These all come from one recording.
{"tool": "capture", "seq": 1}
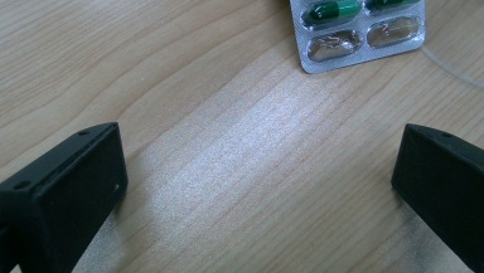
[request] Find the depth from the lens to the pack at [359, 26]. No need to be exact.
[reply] 11 cm.
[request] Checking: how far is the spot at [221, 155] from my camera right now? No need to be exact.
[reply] 10 cm.
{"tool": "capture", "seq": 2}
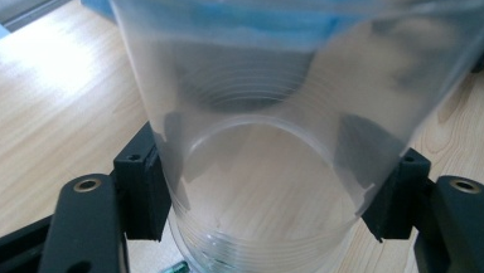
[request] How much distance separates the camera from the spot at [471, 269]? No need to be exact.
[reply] 5 cm.
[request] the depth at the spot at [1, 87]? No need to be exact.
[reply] 31 cm.
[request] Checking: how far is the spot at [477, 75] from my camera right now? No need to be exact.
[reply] 32 cm.
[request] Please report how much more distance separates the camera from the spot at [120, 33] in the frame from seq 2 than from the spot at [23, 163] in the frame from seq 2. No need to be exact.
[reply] 10 cm.
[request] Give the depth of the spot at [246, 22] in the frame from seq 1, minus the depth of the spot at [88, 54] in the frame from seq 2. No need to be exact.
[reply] -21 cm.
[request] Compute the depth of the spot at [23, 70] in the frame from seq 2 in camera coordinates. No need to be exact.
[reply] 32 cm.
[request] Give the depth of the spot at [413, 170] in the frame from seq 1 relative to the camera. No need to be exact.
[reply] 8 cm.
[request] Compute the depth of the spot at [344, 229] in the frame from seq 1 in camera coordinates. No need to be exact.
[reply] 9 cm.
